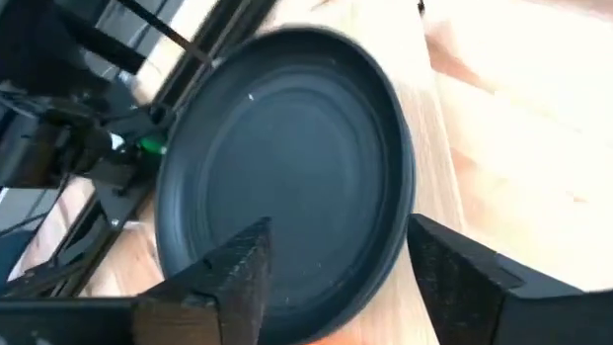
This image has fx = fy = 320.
1. Ranking pixel column 38, row 251 and pixel column 581, row 55 by distance from the camera, which comes out farther?
pixel column 38, row 251
2. What is the depth value of pixel column 489, row 165? I need it in m. Number only.
0.213
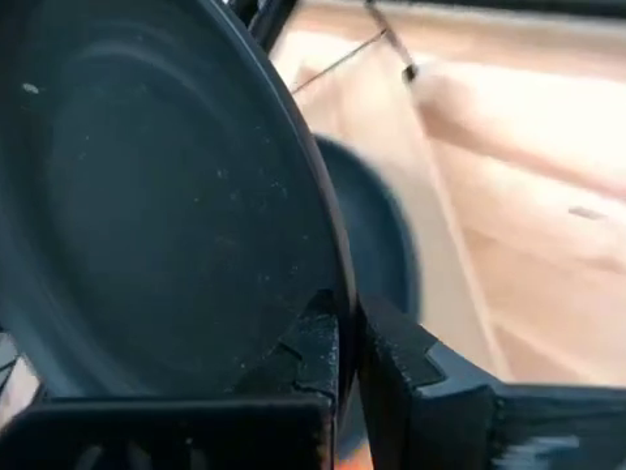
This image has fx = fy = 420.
3. Ranking pixel column 505, row 33 and pixel column 384, row 411 by distance from the camera, which comes out farther?
pixel column 505, row 33
4. What is the depth value of pixel column 391, row 389? I need it in m. Number only.
0.070
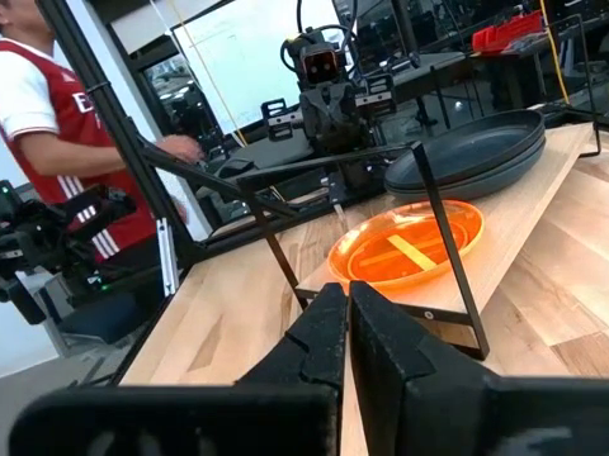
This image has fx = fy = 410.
5. Ranking pixel column 183, row 33 and pixel column 184, row 337 by distance from the camera, which comes out farther?
pixel column 183, row 33
6. What is the depth value of pixel column 51, row 370? I need it in m. Number only.
2.521
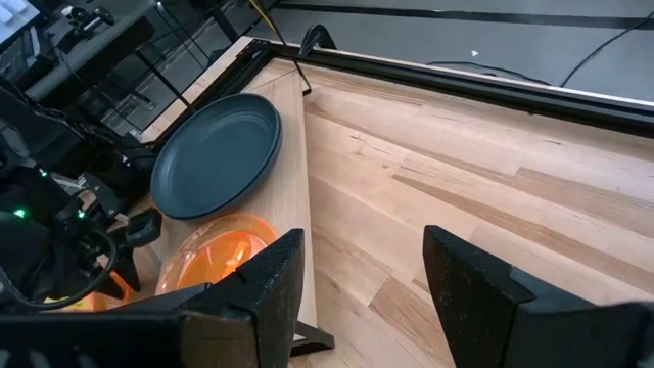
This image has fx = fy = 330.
7. Ranking pixel column 233, row 197 and pixel column 190, row 124 by distance from the camera, which comes out farther?
pixel column 190, row 124
8. What is the depth value of pixel column 620, row 91? I need it in m. Number only.
1.337
